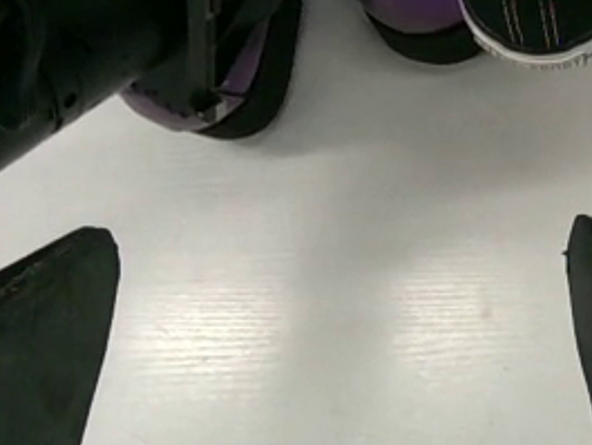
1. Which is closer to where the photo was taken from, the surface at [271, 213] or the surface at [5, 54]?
surface at [5, 54]
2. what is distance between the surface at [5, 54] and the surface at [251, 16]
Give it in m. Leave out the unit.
0.15
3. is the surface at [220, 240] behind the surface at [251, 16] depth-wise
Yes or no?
Yes.
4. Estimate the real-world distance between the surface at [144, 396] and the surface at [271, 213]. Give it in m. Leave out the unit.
0.12
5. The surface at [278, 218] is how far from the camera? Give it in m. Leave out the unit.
0.49
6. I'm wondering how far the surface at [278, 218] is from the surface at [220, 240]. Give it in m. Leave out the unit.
0.04
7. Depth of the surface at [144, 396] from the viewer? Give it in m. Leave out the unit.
0.51
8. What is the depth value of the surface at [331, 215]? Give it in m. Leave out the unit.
0.48
